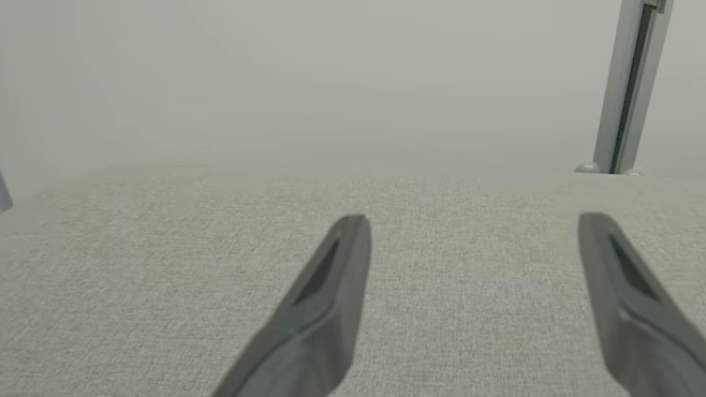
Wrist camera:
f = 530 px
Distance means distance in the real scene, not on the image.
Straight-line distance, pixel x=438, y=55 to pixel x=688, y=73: 35.7 centimeters.
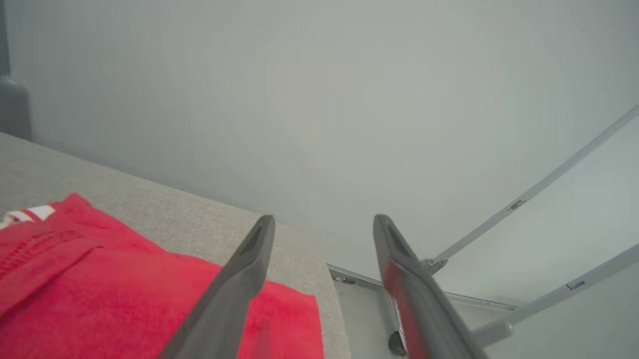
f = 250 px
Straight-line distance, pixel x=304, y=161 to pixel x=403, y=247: 45.0 centimeters.
